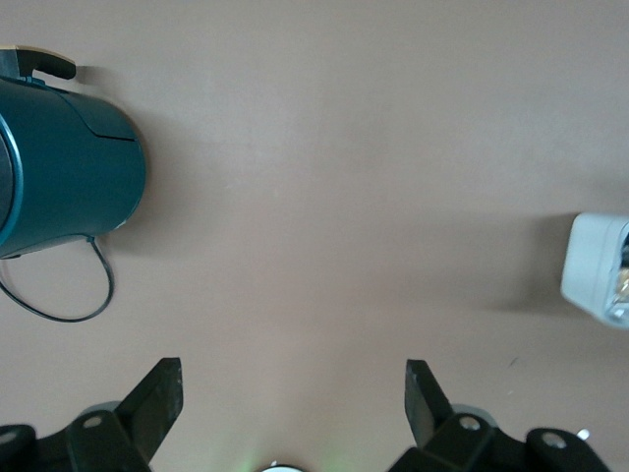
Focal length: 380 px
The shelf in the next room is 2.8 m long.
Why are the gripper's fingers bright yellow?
The gripper's fingers are black, not yellow.
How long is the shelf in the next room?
2.8 m
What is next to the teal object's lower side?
A dark, thin looped cord
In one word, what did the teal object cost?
Unknown
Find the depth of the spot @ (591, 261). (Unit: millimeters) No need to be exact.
541
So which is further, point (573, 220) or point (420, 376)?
point (573, 220)
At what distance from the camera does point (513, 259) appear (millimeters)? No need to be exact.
617
